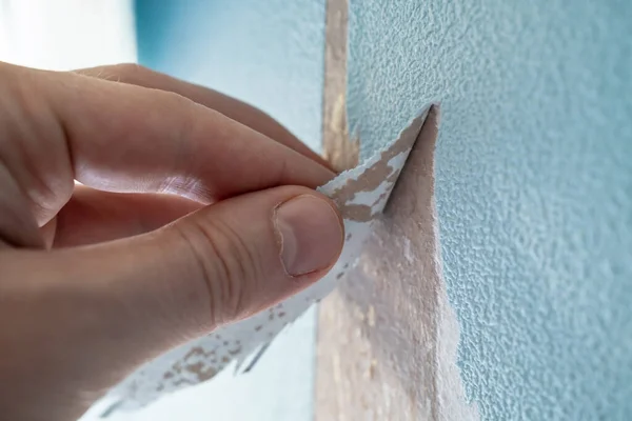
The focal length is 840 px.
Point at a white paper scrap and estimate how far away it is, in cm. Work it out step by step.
Pixel: (269, 323)
Edges: (104, 415), (427, 112)
Apparent size = sqrt((427 - 104)^2 + (415 - 112)^2) = 443 px
True size ≈ 9.5 cm
Distance from the camera = focal length * true size / apparent size = 840 * 9.5 / 443 = 18.0 cm
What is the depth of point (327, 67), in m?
0.19
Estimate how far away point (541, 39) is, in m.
0.12
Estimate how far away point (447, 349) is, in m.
0.15
